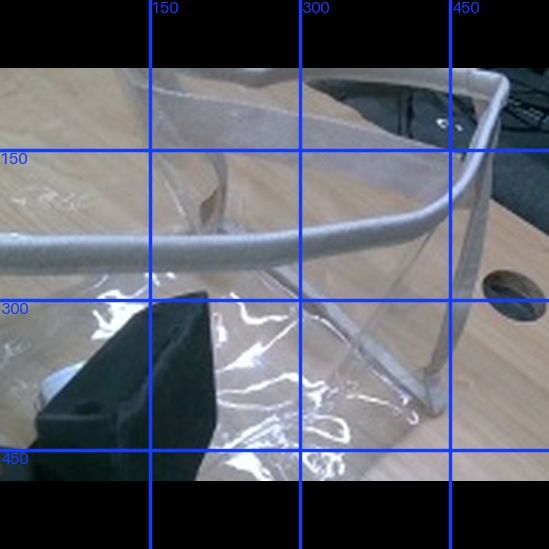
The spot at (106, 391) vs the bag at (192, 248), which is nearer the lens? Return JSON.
{"value": "spot at (106, 391)"}
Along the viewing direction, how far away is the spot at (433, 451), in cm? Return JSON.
{"value_cm": 33.8}
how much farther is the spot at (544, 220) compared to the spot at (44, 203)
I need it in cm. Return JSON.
{"value_cm": 114.7}
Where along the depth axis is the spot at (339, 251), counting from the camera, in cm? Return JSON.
{"value_cm": 15.8}
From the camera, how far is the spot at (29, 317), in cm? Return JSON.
{"value_cm": 37.1}
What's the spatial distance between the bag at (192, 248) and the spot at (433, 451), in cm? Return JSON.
{"value_cm": 24.6}
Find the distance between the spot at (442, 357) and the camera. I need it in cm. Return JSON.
{"value_cm": 32.1}
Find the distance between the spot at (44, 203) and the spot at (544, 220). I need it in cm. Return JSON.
{"value_cm": 144.7}
